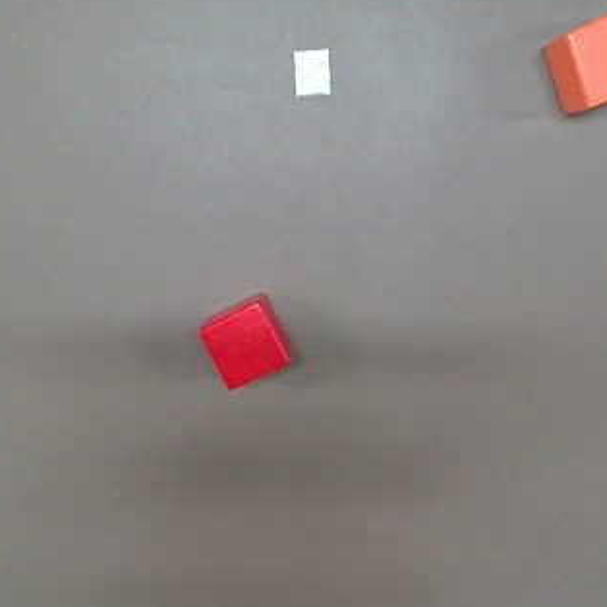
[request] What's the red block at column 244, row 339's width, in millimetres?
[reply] 53
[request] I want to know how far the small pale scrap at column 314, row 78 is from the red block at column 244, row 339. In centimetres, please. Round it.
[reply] 19
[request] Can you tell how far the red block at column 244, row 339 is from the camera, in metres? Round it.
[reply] 0.53
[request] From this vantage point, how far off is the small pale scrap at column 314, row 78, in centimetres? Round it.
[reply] 52
